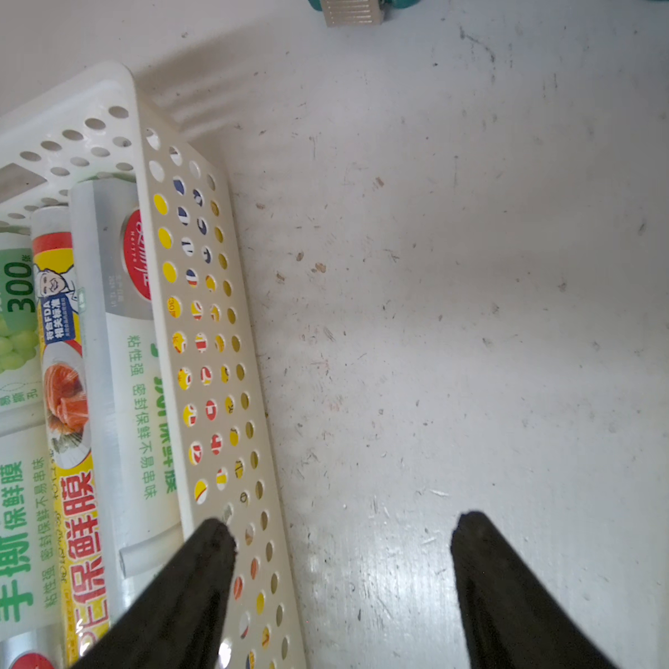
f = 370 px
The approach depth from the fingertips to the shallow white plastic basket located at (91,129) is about 14 cm.
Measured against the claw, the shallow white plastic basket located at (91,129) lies left.
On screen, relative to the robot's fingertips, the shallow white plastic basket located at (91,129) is higher.
